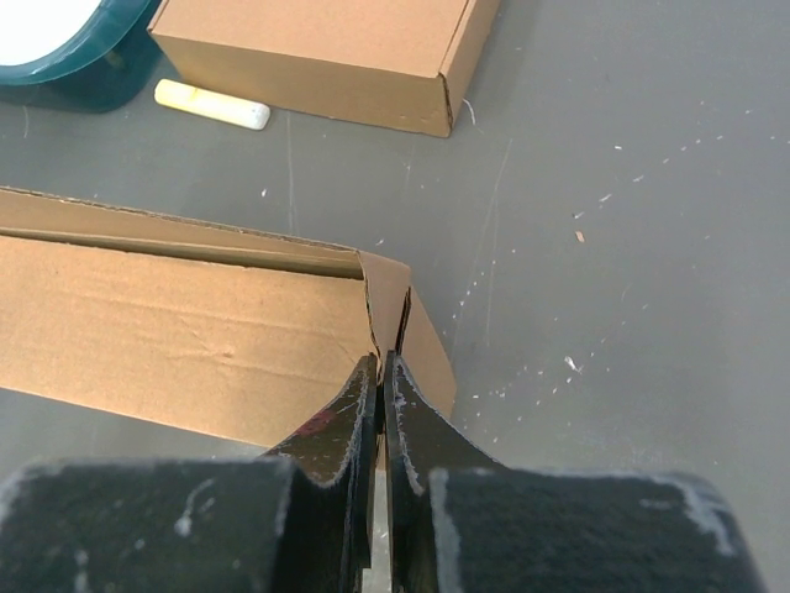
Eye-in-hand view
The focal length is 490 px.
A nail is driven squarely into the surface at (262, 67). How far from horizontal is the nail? 6°
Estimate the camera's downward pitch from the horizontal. 69°
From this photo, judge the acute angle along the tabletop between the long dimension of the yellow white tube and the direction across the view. 22°
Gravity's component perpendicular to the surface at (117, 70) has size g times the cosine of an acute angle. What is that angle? 70°
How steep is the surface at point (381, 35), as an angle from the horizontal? 0°
